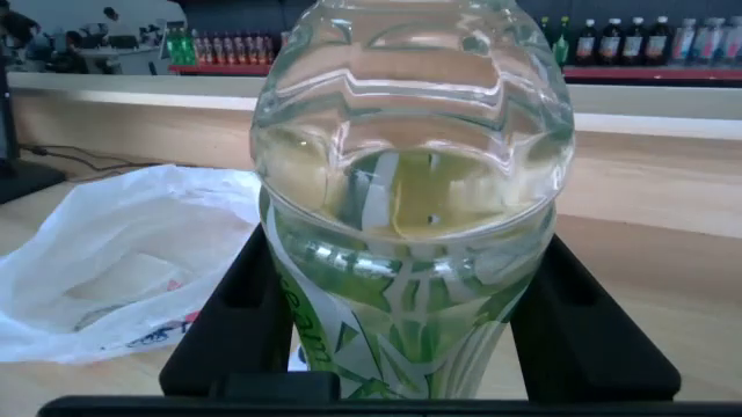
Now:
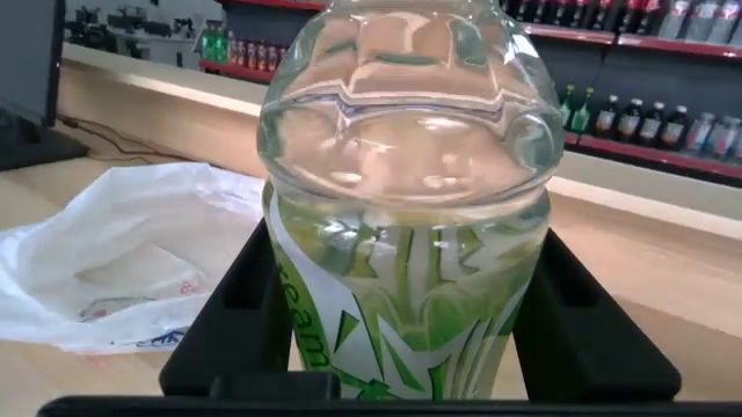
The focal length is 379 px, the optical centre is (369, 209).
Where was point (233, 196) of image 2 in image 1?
[205, 191]
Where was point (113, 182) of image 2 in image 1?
[81, 199]
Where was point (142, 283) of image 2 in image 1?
[129, 289]
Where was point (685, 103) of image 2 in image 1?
[665, 12]
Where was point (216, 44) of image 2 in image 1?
[182, 46]
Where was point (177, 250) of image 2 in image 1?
[161, 253]
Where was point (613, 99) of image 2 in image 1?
[590, 23]
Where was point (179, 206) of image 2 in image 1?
[154, 211]
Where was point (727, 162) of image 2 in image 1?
[716, 66]
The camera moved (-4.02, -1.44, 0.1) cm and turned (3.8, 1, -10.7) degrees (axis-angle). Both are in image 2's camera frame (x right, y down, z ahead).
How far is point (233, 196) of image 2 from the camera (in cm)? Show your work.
Match in image 1: (205, 191)
Lens distortion: small
Without the rotation = (205, 191) rotated by (-3.8, -1, 10.7) degrees = (202, 185)
Disparity in x = 202 - 233 = -31 px
Pixels from centre = 202 - 369 = -167 px
Depth = (focal length * move right - pixels from centre * move ahead) / disparity = (379 * (-4.02) - (-167) * 0.1) / (-31) = (-1523.58 - (-16.7)) / (-31) = -1506.88 / (-31) = 48.6 cm
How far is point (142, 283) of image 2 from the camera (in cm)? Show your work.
Match in image 1: (129, 289)
Lens distortion: small
Without the rotation = (129, 289) rotated by (-3.8, -1, 10.7) degrees = (103, 269)
Disparity in x = 103 - 142 = -39 px
Pixels from centre = 103 - 369 = -266 px
Depth = (focal length * move right - pixels from centre * move ahead) / disparity = (379 * (-4.02) - (-266) * 0.1) / (-39) = (-1523.58 - (-26.6)) / (-39) = -1496.98 / (-39) = 38.4 cm
